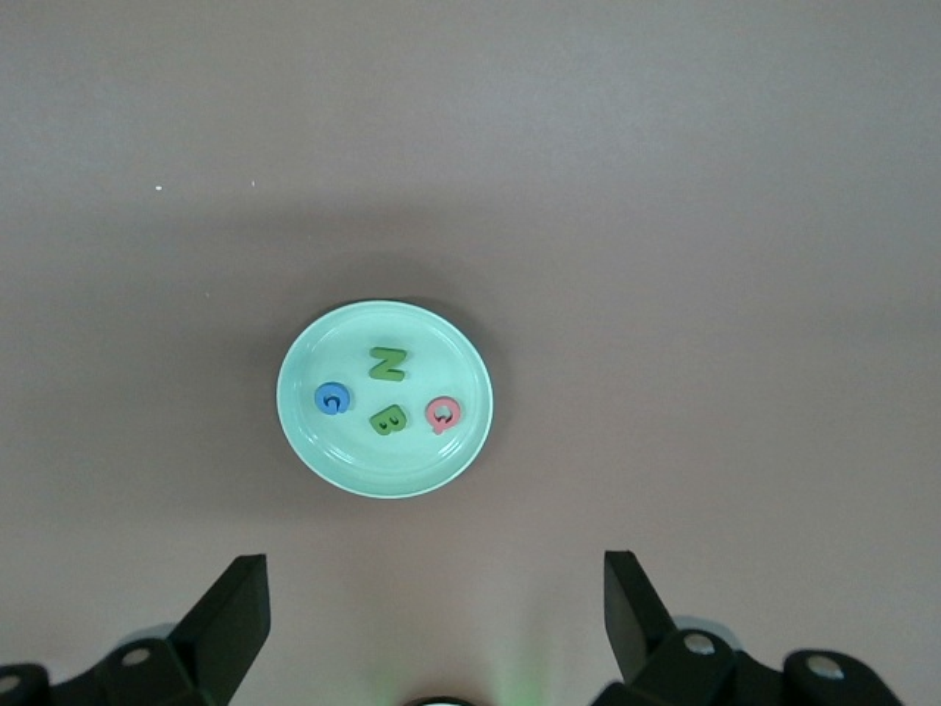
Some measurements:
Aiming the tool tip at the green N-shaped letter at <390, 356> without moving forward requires 6.3 cm to the left and 1.6 cm up.
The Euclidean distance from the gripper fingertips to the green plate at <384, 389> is 38.8 cm.
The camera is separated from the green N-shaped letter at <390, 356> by 52.9 cm.
